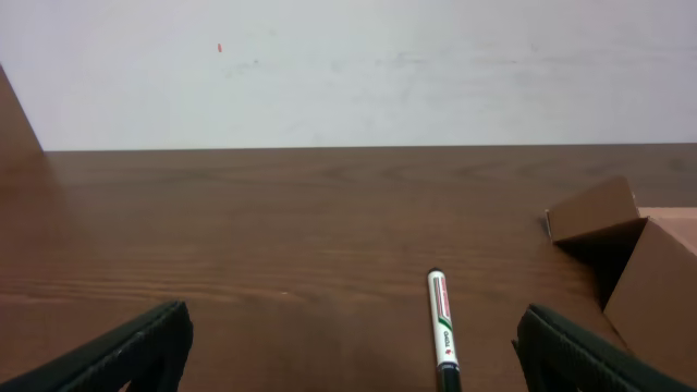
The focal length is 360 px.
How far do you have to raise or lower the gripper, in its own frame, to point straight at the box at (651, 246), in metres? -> down: 0.065
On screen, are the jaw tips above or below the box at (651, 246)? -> below
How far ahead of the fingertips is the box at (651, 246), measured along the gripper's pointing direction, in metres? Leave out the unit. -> 0.132
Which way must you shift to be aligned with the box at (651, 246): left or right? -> right
